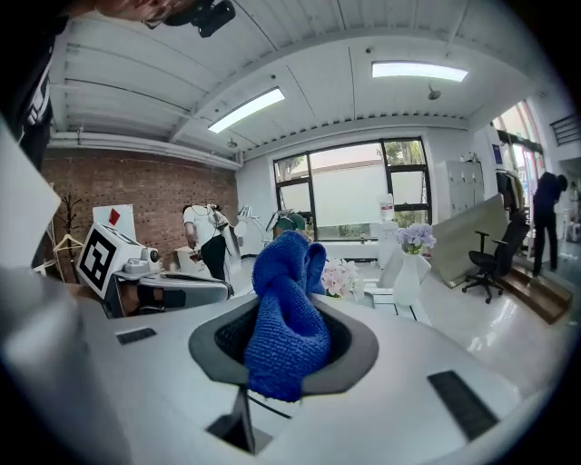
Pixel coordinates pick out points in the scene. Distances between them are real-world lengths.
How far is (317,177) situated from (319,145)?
740 millimetres

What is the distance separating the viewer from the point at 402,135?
2087 mm

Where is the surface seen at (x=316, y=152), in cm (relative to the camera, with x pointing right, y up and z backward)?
(67.0, 186.4, -302.8)

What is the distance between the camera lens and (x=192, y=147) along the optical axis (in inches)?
97.34

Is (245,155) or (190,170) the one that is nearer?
(190,170)

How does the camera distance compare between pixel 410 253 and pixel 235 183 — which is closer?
pixel 410 253

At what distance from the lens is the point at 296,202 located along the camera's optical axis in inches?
135.20

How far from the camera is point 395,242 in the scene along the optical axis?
2033 mm

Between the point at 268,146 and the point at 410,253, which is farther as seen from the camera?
the point at 268,146

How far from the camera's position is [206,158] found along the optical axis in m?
2.448

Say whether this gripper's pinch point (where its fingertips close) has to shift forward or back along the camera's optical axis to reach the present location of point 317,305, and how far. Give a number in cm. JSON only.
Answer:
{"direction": "back", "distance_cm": 3.2}

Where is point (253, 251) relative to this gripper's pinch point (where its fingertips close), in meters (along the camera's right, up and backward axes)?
(-1.000, -0.582, -3.747)

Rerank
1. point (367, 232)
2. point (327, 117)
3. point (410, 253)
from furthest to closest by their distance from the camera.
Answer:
point (367, 232) > point (327, 117) > point (410, 253)

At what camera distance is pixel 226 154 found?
328.0 centimetres

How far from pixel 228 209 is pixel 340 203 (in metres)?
2.840

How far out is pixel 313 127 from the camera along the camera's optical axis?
2527 millimetres

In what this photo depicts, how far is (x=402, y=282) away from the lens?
393 mm

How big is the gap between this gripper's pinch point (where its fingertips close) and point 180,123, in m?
2.884

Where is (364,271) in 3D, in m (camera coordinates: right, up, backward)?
(1.432, -0.795, -2.338)

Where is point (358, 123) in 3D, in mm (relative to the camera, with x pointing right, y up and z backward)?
(1401, 2140, -2180)

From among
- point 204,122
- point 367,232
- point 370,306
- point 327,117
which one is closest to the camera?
point 370,306

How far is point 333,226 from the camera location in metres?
3.162

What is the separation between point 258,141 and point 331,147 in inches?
68.80

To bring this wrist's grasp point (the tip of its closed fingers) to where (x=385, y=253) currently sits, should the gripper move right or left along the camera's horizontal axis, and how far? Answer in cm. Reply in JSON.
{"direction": "right", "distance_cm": 175.1}

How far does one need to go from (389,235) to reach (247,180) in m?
3.580

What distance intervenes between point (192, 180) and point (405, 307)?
11.649 feet

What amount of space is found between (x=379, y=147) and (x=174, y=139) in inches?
160.23
